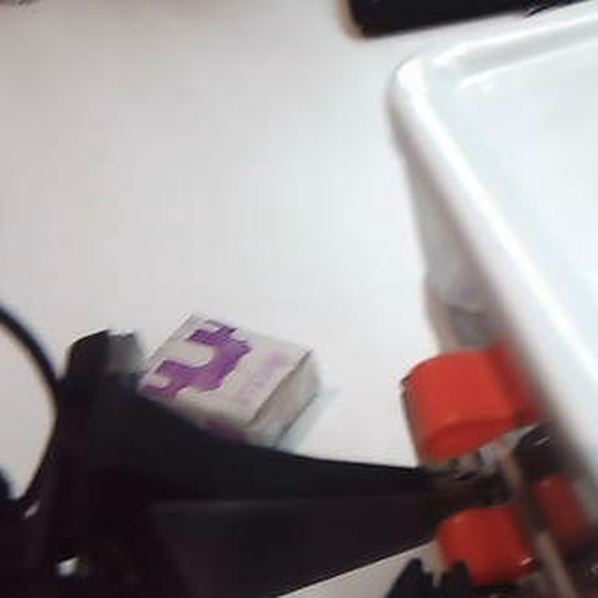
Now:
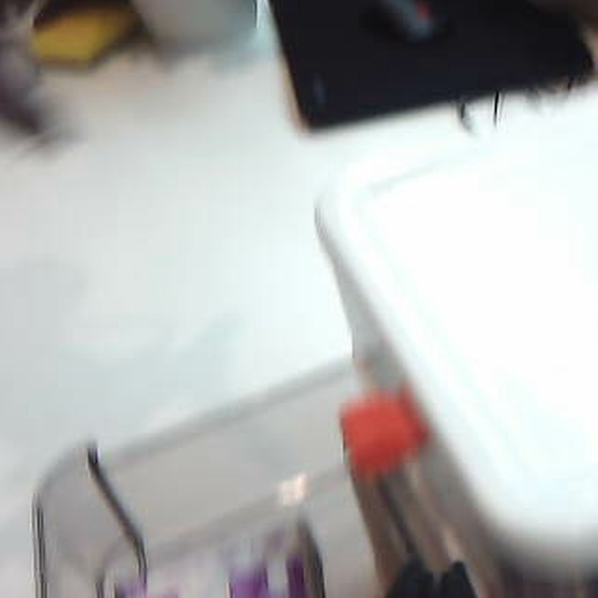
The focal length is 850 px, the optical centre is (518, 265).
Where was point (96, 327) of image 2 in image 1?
[127, 239]
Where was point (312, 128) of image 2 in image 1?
[364, 28]
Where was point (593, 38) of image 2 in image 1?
out of view
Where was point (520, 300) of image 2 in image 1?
out of view
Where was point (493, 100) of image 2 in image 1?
[565, 6]
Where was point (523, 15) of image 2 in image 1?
out of view
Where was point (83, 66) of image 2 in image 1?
out of view
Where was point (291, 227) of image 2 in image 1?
[340, 139]
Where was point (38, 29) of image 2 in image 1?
out of view
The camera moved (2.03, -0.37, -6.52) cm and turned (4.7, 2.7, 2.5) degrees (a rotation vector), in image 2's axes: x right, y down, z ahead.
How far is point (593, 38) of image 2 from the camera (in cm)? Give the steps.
In image 1: out of view, so can't triangulate
Estimated depth ≈ 90.3 cm
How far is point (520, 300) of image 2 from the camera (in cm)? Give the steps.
In image 1: out of view, so can't triangulate
Estimated depth ≈ 20.2 cm
